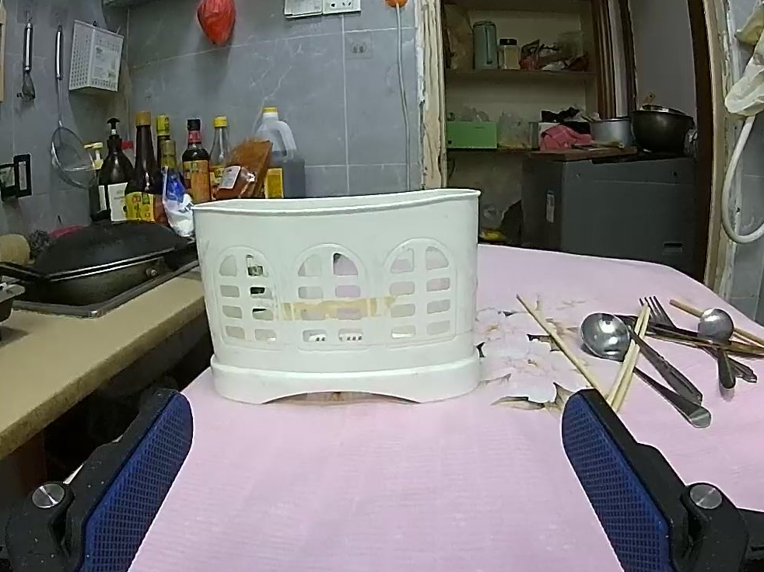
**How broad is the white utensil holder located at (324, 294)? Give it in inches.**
4.7 in.

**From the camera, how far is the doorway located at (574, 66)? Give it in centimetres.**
204.7 cm.

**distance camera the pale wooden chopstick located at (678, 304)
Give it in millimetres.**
425 mm.

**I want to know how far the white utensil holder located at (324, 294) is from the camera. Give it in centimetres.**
28.6 cm.

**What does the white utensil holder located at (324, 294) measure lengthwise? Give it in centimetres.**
17.3 cm.

